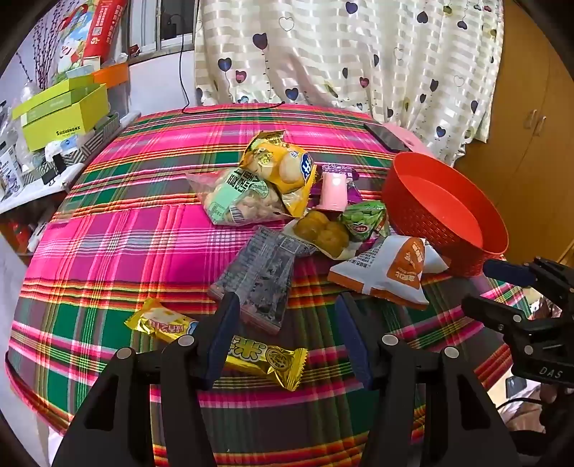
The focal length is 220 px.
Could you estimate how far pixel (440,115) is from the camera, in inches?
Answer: 25.9 in
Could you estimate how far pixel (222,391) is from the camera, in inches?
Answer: 4.9 in
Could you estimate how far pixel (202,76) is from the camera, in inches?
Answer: 21.2 in
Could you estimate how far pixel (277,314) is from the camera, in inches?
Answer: 6.5 in
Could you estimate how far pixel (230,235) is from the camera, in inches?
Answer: 8.7 in
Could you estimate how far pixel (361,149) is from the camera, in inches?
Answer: 15.7 in
